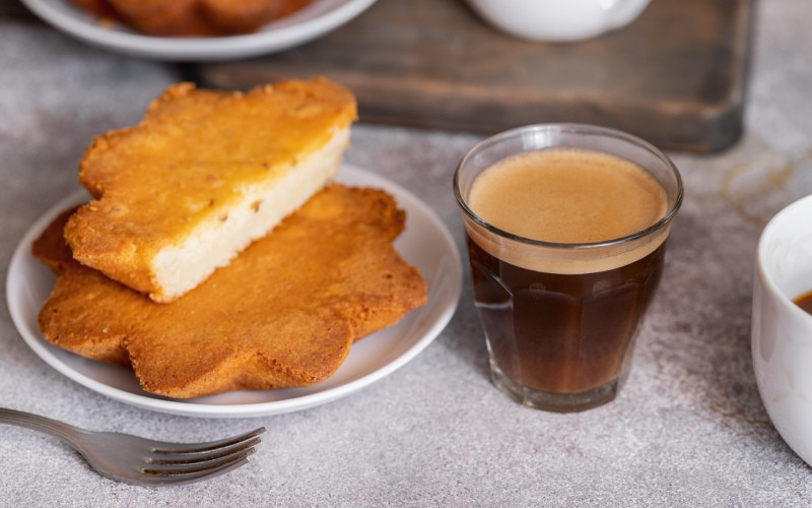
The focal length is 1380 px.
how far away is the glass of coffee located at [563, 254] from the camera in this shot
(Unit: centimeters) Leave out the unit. 39.7
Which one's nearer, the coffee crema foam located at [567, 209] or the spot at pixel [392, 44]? coffee crema foam located at [567, 209]
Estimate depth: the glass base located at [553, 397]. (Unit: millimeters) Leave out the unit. 432
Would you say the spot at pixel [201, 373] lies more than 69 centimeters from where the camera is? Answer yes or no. no
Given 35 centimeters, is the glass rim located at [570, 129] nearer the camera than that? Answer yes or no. no
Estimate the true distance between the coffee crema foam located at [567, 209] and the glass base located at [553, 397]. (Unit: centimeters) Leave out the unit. 6.0
